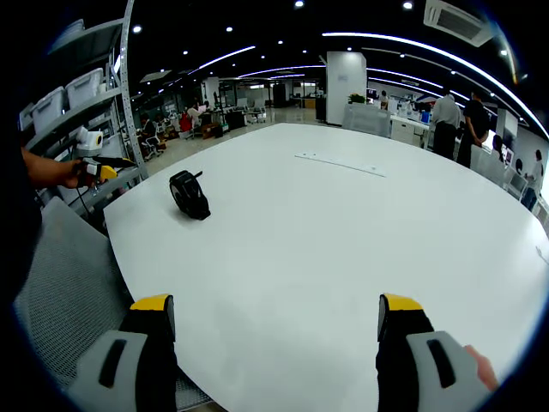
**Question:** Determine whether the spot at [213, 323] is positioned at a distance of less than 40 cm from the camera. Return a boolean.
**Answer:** True

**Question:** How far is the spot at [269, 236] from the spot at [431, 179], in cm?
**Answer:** 55.9 cm

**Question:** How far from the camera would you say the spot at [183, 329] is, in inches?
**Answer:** 6.5 in

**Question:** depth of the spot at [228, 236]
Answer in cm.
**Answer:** 29.5 cm

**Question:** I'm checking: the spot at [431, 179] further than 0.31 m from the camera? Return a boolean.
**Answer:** True

